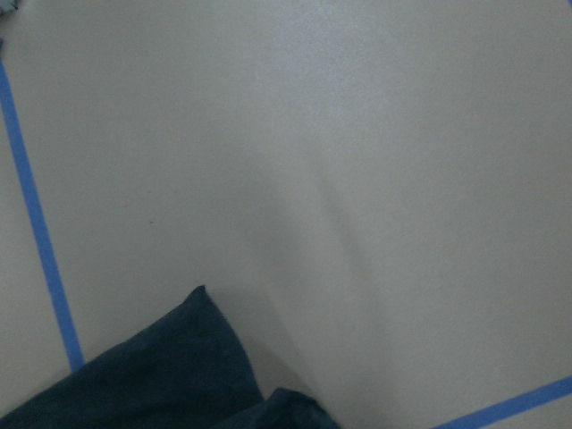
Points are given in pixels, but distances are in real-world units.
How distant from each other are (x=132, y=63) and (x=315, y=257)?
0.614 ft

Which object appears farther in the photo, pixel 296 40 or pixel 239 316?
pixel 296 40

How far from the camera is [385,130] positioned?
0.914ft

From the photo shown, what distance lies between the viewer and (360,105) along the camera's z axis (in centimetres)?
28.2

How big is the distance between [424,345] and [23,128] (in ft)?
1.013

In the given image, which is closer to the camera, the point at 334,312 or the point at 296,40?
the point at 334,312

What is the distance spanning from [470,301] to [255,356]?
14.0cm

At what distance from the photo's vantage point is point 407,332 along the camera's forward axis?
10.21 inches

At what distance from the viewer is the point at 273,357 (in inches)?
10.30

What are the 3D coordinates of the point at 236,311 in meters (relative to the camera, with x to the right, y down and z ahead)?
(-0.033, 0.064, 0.267)

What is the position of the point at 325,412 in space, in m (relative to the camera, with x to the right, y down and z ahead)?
(0.024, 0.122, 0.254)

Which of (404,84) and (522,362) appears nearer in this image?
(522,362)

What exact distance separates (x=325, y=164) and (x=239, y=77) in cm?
8.7

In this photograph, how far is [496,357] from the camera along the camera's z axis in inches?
10.03

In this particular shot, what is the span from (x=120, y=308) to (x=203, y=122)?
13.7cm

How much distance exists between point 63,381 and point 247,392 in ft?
0.387

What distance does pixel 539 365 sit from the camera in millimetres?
253

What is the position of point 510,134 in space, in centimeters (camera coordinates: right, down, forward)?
(14.8, -5.2, 27.4)

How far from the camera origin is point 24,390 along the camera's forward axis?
0.879 ft

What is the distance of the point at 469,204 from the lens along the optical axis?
10.59 inches

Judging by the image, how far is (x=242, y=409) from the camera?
0.254 meters
